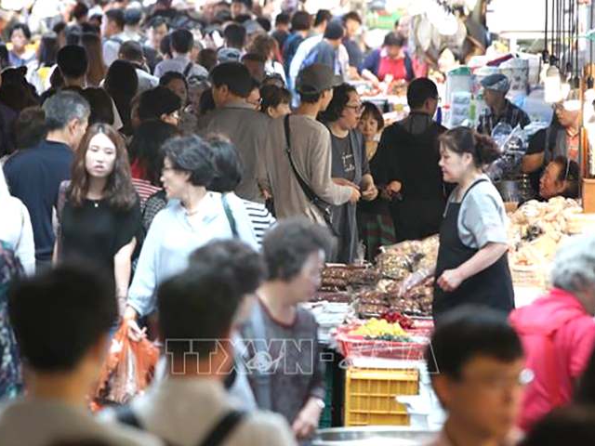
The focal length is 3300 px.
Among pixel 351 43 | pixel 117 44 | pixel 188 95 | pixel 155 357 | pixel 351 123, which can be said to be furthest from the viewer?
pixel 351 43

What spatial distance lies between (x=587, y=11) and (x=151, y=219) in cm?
955

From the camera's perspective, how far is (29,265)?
1472cm

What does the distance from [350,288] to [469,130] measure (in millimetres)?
4295

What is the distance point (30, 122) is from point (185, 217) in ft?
9.88

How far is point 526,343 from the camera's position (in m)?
10.8

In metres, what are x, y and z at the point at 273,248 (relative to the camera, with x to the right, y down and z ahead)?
(-0.08, 0.09, 11.10)

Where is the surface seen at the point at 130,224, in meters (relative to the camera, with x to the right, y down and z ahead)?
(-0.78, 0.01, 15.39)

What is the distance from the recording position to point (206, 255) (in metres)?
10.2

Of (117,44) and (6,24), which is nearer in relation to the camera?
(117,44)

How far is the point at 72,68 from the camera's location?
77.1 feet

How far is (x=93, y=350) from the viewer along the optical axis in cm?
758

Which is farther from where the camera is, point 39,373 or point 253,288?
point 253,288

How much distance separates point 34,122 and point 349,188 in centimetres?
443

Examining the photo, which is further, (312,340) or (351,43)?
(351,43)

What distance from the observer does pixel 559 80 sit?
23.2m

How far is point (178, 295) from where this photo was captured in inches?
339

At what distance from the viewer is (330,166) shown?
2148 cm

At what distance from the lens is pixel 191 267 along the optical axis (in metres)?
8.99

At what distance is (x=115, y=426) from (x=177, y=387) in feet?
2.46

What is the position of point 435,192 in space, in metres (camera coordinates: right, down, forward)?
(0.96, -0.21, 22.92)

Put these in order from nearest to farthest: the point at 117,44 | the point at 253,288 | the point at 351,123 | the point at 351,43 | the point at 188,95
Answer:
1. the point at 253,288
2. the point at 351,123
3. the point at 188,95
4. the point at 117,44
5. the point at 351,43

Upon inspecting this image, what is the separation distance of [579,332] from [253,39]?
2197cm
